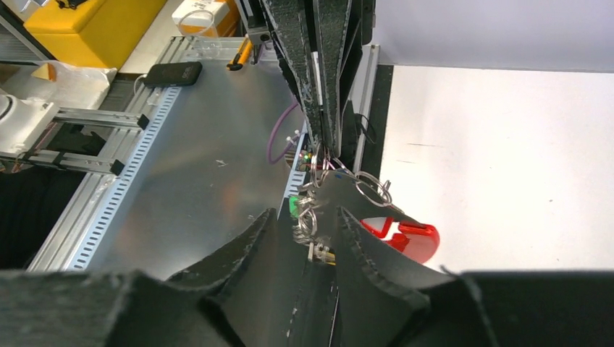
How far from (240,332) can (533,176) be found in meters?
0.601

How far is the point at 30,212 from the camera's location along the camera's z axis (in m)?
0.700

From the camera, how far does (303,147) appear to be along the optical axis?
24.71 inches

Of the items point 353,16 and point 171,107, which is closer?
point 353,16

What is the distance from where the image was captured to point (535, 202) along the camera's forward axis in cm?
49.9

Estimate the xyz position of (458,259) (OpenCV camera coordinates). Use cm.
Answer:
(23.2, 12.8, 47.8)

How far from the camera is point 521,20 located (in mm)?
600

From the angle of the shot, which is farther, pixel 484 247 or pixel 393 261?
pixel 484 247

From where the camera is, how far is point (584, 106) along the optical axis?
1.864 feet

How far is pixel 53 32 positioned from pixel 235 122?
1.977m

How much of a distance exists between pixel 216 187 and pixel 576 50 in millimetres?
771

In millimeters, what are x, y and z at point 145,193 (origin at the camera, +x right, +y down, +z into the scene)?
(-332, 36, 639)

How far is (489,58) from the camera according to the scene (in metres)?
0.682

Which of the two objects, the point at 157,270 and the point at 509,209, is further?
the point at 157,270

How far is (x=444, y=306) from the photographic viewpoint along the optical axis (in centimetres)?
3.9

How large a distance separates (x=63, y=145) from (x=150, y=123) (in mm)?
213

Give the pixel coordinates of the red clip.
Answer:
(405, 237)

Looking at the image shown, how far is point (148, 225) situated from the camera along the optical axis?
60.1cm
